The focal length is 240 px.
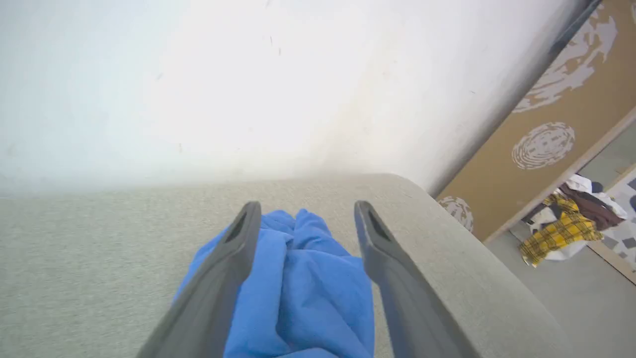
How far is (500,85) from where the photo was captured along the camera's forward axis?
78.4 centimetres

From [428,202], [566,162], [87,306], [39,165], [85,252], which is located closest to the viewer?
[87,306]

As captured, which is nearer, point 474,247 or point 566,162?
point 474,247

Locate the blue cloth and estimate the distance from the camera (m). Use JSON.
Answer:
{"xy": [298, 294], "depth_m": 0.219}

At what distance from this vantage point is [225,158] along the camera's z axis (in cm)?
50.5

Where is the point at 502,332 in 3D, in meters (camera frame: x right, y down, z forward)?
(0.266, 0.227, 0.337)

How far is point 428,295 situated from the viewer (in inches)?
2.44

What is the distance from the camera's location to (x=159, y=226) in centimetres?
28.9

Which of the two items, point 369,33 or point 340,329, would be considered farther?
point 369,33

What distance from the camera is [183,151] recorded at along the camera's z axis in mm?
452

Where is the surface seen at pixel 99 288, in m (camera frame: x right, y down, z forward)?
(-0.198, 0.105, 0.216)

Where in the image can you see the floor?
(530, 295)

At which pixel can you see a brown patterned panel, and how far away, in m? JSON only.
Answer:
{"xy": [546, 144], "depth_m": 0.688}

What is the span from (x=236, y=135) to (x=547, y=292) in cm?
137.2

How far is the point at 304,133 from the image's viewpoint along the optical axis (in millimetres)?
559

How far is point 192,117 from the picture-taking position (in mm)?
418

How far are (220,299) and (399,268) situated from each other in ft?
0.164

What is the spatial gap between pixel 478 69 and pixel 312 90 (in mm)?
519

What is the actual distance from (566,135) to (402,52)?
0.541m

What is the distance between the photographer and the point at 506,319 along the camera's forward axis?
36.0 centimetres
